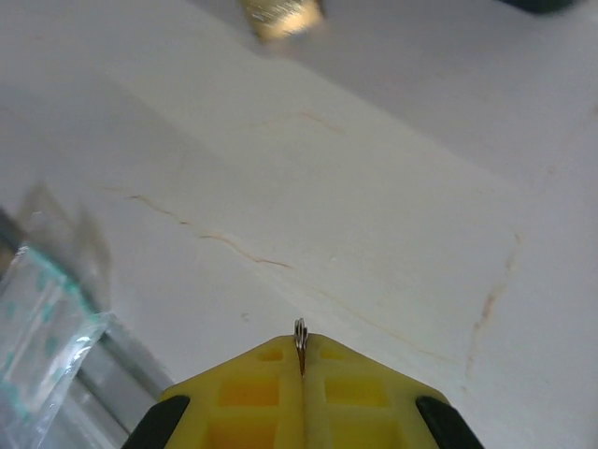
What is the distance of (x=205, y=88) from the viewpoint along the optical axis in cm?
17.5

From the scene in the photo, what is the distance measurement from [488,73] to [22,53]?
0.851ft

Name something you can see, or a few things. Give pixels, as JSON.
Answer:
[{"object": "key", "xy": [302, 335]}]

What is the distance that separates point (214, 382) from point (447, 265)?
0.100 metres

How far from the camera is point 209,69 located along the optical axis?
0.571 ft

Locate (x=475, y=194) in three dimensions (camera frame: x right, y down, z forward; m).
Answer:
(0.065, -0.011, 0.133)

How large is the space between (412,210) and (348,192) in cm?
2.6

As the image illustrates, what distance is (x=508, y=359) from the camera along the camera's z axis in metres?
0.129

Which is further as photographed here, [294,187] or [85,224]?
[85,224]

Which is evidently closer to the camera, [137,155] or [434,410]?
[434,410]

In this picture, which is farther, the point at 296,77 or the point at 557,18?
the point at 296,77

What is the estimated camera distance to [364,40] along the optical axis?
14.7 centimetres

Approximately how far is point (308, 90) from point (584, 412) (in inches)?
6.07

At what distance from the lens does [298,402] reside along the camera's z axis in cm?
6.2

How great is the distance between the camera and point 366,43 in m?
0.146

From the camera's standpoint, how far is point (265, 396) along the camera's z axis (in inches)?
2.90

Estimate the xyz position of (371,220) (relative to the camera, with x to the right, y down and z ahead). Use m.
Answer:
(0.030, -0.002, 0.147)

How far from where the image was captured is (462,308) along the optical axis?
13.5 cm
